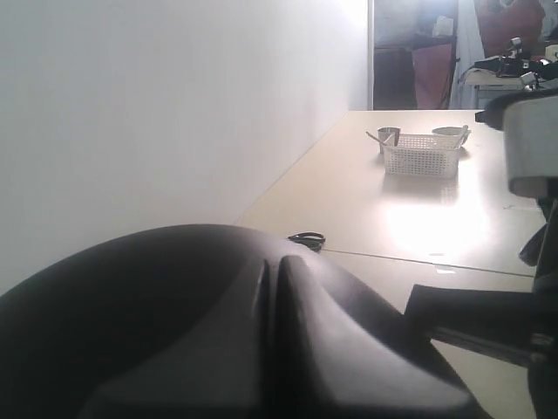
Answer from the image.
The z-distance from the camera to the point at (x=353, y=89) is 1.59 m.
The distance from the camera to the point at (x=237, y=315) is 0.08 m.
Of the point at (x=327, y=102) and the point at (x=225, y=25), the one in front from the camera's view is the point at (x=225, y=25).
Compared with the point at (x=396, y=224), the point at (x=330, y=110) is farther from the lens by 0.51 m.
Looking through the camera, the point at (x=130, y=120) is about 0.59 m away.
